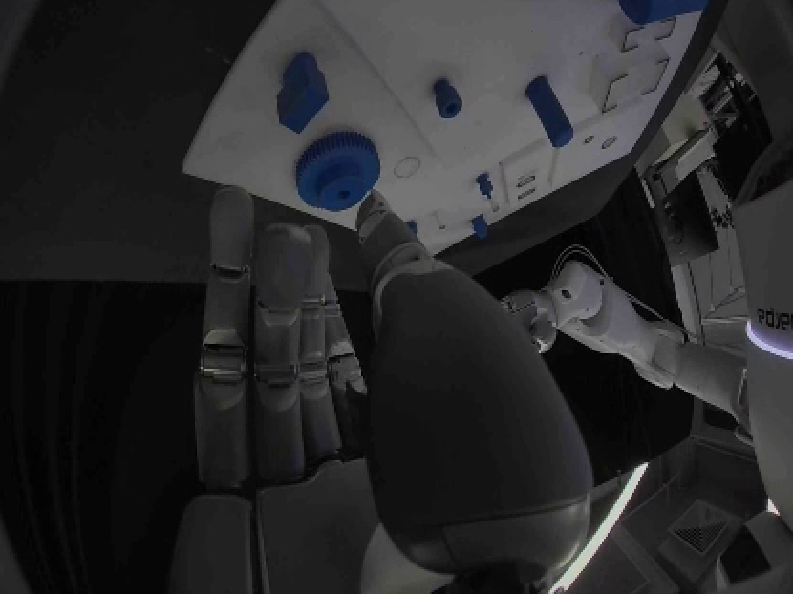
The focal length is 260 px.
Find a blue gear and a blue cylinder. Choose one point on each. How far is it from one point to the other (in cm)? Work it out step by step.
Blue gear: at (335, 172), depth: about 15.4 cm
Blue cylinder: at (537, 92), depth: about 12.4 cm
Offset across the image: about 13.5 cm
Depth offset = 15.4 - 12.4 = 3.0 cm
Distance = sqrt(offset across the image^2 + depth offset^2) = sqrt(13.5^2 + 3.0^2) = 13.8 cm
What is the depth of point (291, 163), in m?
0.154
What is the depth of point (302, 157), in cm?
14.9
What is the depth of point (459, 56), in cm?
10.3
